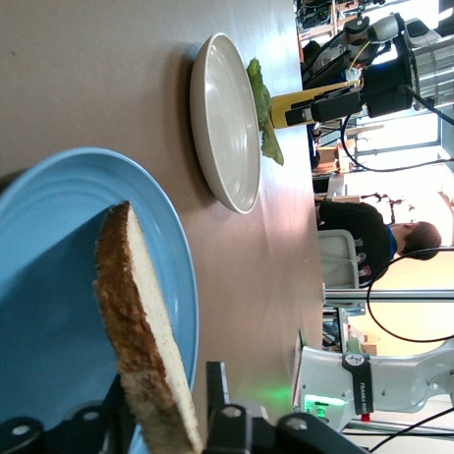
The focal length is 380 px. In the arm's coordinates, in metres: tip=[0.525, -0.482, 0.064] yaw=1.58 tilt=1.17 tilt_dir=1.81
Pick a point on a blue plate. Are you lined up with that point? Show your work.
Blue plate: pixel (23, 348)
Where the gripper would land, going straight down: (55, 372)
Gap right in the image ≈ -0.020 m
Gap up in the image ≈ 0.014 m
Image right, in the arm's axes = (cos(yaw), sin(yaw)) = (cos(1.58), sin(1.58)) = (-0.009, 1.000)
Image up, in the arm's axes = (-sin(yaw), cos(yaw)) = (-1.000, -0.009)
Move = gap right * image right + gap up * image up = -0.020 * (-0.009, 1.000) + 0.014 * (-1.000, -0.009) = (-0.014, -0.020) m
Target = tip + move = (0.525, -0.482) + (-0.014, -0.020) = (0.511, -0.502) m
Distance to move = sqrt((-0.014)^2 + (-0.020)^2) = 0.024 m
Lined up (within 0.02 m)? 0.024 >= 0.02, so no
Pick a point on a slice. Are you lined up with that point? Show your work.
Slice: pixel (128, 289)
Where the gripper would land, going straight down: (55, 372)
Gap right in the image ≈ -0.049 m (measured in the arm's xy plane; from this camera angle, the point appears right of the landing spot)
Gap up in the image ≈ 0.040 m
Image right, in the arm's axes = (cos(yaw), sin(yaw)) = (cos(1.58), sin(1.58)) = (-0.009, 1.000)
Image up, in the arm's axes = (-sin(yaw), cos(yaw)) = (-1.000, -0.009)
Move = gap right * image right + gap up * image up = -0.049 * (-0.009, 1.000) + 0.040 * (-1.000, -0.009) = (-0.040, -0.049) m
Target = tip + move = (0.525, -0.482) + (-0.040, -0.049) = (0.485, -0.531) m
Distance to move = sqrt((-0.040)^2 + (-0.049)^2) = 0.063 m
Lined up (within 0.02 m)? 0.063 >= 0.02, so no
